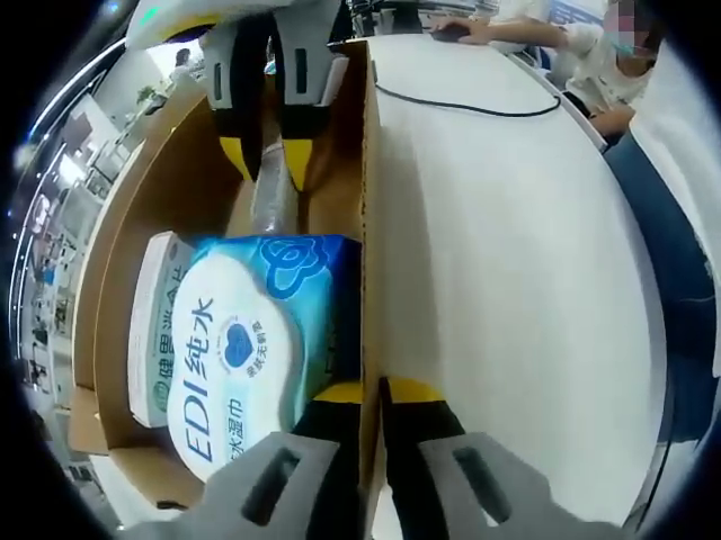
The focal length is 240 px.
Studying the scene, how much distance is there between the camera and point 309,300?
3.43 inches

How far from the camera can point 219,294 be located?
8.4 centimetres

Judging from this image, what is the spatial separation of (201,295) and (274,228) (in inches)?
2.39

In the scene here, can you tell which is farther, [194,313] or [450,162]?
[450,162]

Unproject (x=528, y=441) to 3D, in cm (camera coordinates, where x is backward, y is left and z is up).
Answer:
(-9.5, -9.5, -10.2)

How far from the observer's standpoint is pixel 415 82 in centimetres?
22.4

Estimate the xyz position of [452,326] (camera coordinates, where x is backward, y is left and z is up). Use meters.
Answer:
(-0.128, -0.044, -0.029)

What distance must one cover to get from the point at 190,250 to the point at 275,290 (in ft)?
0.280

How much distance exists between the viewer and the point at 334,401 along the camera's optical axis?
0.079 m

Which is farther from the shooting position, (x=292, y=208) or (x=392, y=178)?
(x=392, y=178)

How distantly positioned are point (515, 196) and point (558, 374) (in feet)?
0.427

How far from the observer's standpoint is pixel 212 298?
84 mm

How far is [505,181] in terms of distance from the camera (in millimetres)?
157

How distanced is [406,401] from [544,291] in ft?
0.373

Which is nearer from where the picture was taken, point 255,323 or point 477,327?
point 255,323

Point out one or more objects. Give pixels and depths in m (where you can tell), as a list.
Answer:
- white carton (151, 327)
- white table (507, 282): 0.132 m
- open cardboard shoe box (365, 225)
- black cable (504, 114)
- person (597, 66)
- clear tube (270, 203)

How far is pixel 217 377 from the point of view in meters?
0.072

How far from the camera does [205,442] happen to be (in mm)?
63
